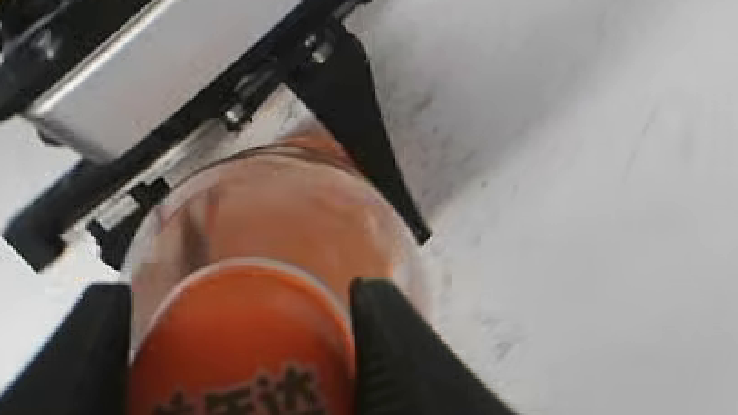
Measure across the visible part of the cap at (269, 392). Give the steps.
Real span ≈ 2.5 cm
Opposite edges: (130, 386), (352, 396)
Span in the image = √((352 - 130)² + (396 - 386)²) = 222 px
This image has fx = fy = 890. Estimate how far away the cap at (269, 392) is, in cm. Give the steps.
Depth = focal length · real span / span in the image = 890 · 2.5 / 222 = 10.0 cm
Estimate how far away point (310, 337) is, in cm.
10.0
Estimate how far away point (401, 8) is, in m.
0.329
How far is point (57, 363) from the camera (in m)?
0.095
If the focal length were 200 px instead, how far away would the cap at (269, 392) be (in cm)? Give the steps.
Depth = focal length · real span / span in the image = 200 · 2.5 / 222 = 2.3 cm
